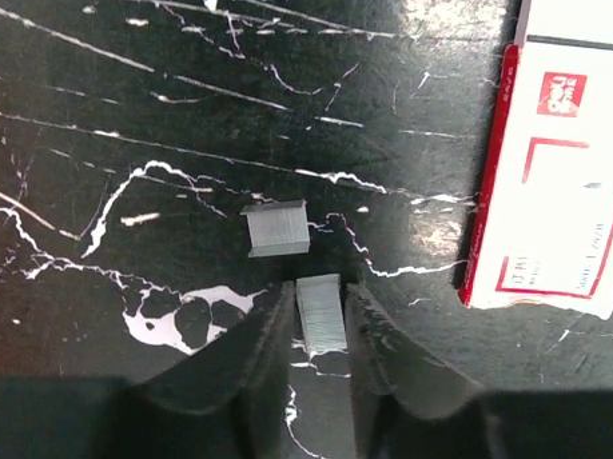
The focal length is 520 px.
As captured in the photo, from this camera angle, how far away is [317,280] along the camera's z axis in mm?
151

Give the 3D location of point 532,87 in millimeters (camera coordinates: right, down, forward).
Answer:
(53, -33, 119)

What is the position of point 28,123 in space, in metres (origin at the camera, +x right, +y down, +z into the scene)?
(-0.074, -0.028, 0.141)

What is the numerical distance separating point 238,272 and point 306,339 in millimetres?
28

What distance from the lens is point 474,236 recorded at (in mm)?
139

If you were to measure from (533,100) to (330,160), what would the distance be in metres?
0.052

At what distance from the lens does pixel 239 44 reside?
13.0cm

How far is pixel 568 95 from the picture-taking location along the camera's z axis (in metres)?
0.119

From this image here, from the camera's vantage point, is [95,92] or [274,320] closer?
[274,320]

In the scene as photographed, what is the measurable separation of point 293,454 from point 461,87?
0.127 m

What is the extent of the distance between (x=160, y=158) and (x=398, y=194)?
6.5 centimetres

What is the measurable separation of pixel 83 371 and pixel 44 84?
0.290ft

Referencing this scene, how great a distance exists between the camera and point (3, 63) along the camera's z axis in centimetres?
13.6

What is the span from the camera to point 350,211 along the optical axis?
0.469 ft

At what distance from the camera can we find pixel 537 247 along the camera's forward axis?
13.2 cm

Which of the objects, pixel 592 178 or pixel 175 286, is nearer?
pixel 592 178

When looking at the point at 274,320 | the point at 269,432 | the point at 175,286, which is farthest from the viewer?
the point at 175,286

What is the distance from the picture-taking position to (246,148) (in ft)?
0.457

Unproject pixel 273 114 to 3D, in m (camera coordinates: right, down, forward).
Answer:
(-0.009, -0.030, 0.135)

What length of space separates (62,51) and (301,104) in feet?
0.204

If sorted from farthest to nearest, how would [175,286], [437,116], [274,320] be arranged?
[175,286] > [437,116] > [274,320]

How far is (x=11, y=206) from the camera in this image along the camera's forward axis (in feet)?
0.491

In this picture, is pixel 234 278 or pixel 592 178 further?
pixel 234 278
